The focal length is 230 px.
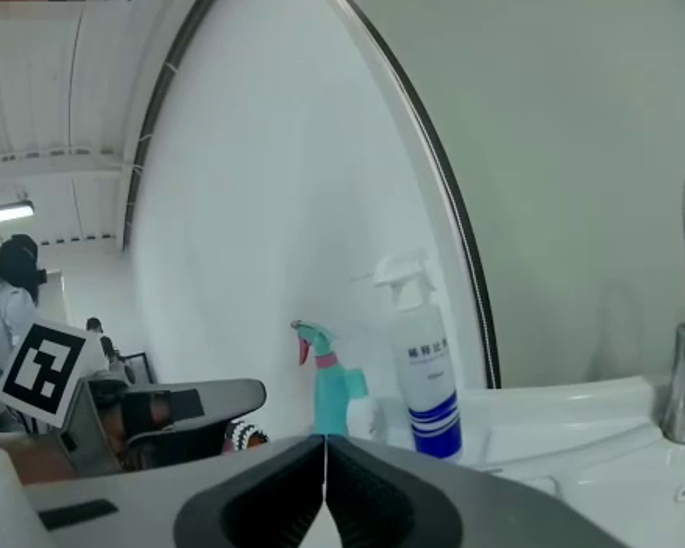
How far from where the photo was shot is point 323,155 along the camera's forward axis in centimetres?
42.4

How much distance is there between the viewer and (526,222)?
15.26 inches

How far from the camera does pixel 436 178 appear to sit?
1.460ft

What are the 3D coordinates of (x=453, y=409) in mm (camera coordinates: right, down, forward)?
(122, 140, 214)

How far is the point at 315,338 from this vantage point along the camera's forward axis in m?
0.317

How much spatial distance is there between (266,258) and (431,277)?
0.381 metres

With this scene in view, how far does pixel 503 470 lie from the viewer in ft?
0.491

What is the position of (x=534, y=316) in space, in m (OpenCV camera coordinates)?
(0.363, 0.064, 0.378)

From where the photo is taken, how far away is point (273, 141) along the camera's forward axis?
20.17 inches

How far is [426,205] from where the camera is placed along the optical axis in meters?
0.327

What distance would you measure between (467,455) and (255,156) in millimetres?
712

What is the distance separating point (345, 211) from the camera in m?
0.400

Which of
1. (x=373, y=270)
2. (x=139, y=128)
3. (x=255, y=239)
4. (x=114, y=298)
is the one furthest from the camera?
(x=114, y=298)

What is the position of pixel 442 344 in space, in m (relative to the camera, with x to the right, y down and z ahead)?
(0.103, 0.068, 0.224)

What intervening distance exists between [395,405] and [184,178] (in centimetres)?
115.4

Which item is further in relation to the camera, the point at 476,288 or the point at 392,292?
the point at 476,288

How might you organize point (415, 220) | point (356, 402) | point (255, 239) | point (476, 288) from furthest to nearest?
1. point (255, 239)
2. point (476, 288)
3. point (415, 220)
4. point (356, 402)

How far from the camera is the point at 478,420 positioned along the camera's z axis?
0.233 m

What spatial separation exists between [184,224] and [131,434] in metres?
1.027

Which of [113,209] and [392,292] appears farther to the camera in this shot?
[113,209]

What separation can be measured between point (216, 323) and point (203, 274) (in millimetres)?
196

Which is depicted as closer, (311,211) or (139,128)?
(311,211)

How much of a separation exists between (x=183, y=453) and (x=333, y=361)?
0.216 meters
